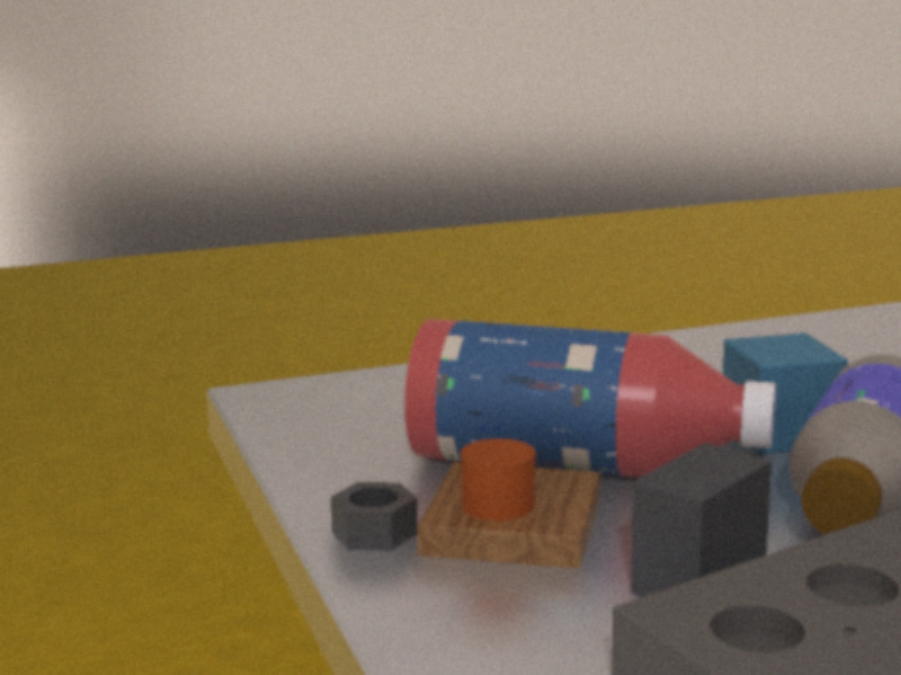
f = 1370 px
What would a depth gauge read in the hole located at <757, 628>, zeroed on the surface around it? about 1.0 cm
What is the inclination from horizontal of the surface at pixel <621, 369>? about 43 degrees
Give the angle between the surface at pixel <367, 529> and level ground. about 90 degrees
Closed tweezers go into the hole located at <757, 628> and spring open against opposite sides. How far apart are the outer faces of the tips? about 3.0 cm
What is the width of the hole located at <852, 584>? about 3.1 cm
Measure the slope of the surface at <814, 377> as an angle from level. about 90 degrees
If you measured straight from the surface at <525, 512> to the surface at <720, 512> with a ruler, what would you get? about 9.2 cm
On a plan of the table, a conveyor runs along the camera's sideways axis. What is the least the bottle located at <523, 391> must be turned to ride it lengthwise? about 16 degrees
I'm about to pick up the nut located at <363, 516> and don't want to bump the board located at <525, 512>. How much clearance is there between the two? about 0.5 cm
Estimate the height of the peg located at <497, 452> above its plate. about 2.4 cm
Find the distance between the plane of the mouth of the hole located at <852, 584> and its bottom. about 0.8 cm
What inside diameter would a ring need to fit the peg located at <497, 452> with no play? about 3.1 cm
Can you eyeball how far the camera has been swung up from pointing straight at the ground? about 73 degrees
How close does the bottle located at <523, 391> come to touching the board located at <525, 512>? about 0.8 cm
